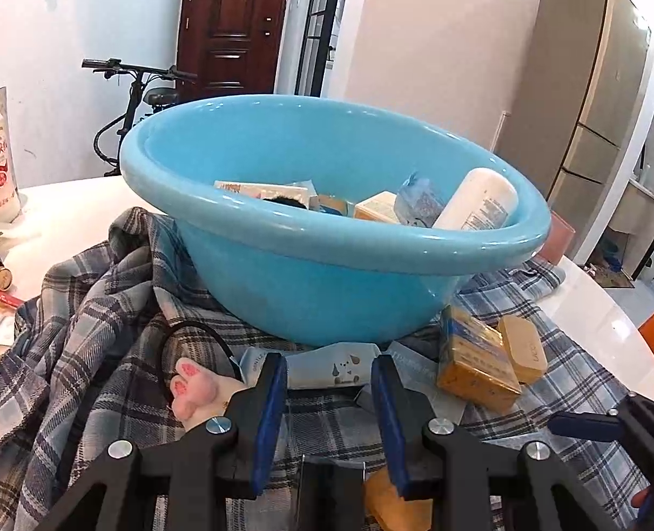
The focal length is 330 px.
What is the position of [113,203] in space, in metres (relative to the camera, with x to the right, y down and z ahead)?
(-0.251, -0.075, 0.328)

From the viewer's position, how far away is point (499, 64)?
4.346 feet

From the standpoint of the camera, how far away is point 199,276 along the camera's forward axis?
0.726 feet

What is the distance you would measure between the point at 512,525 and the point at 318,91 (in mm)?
2583

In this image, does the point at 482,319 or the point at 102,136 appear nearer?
the point at 482,319

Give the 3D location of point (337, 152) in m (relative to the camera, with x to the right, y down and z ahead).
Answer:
(0.011, -0.123, 0.348)

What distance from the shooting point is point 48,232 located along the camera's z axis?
267mm

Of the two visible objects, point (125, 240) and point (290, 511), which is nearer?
point (290, 511)

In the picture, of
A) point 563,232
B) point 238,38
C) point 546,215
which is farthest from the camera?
point 238,38

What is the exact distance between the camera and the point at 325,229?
0.105 meters

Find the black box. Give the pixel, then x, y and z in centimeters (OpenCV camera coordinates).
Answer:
[327,498], at (0.0, 9.5, 11.2)

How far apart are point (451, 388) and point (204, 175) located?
0.833 feet

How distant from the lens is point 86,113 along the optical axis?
1.167 metres

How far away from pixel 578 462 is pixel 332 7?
2.510 meters

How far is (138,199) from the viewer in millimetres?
340

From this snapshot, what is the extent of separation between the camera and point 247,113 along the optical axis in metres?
0.301

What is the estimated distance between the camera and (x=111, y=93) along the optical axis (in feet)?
4.697

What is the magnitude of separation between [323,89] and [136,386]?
8.193ft
